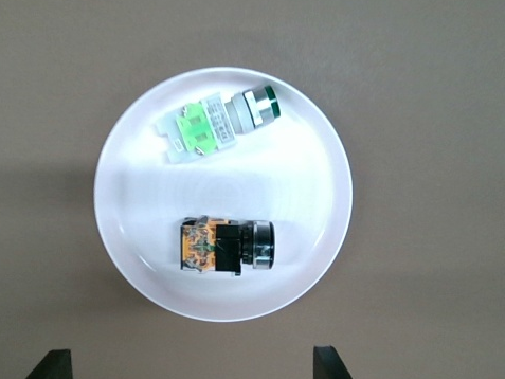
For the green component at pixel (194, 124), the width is 1.9 centimeters.
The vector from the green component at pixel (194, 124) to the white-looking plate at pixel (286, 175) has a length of 8.2 centimeters.
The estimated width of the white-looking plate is 18.3 centimeters.
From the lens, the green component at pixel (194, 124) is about 27.1 centimeters away.
